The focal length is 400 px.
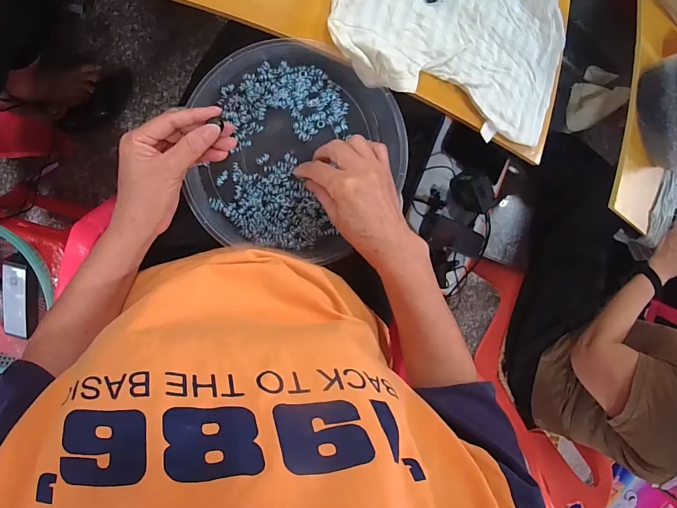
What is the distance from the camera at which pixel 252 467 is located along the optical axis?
18.8 centimetres

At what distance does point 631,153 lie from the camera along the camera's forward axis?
506 mm

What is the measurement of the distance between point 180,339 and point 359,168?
22.2 cm

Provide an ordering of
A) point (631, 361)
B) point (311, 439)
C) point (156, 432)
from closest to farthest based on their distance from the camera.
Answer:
1. point (156, 432)
2. point (311, 439)
3. point (631, 361)

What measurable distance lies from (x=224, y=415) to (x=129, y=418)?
57mm

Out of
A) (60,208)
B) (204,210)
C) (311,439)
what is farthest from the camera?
(60,208)

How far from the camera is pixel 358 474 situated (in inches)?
7.88

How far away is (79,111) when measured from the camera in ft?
2.253

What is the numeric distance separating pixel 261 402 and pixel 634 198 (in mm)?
628

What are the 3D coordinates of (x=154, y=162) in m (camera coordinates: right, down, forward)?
(-0.149, -0.073, 0.297)

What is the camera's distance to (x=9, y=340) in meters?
0.517

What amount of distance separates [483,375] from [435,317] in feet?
1.647

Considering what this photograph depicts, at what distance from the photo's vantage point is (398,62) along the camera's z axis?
1.248 feet

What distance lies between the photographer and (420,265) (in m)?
0.396

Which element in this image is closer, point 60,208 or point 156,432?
point 156,432

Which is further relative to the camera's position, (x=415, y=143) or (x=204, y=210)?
(x=415, y=143)

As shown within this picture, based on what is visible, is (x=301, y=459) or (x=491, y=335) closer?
(x=301, y=459)

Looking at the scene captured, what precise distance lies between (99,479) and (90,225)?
28.3 cm

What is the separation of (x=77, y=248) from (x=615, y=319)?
2.540 feet

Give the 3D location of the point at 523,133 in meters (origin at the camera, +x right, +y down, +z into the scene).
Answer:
(0.240, -0.148, 0.462)

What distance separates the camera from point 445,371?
16.00 inches

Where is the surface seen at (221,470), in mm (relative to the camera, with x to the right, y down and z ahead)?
(-59, 115, 182)

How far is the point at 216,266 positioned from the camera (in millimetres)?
360
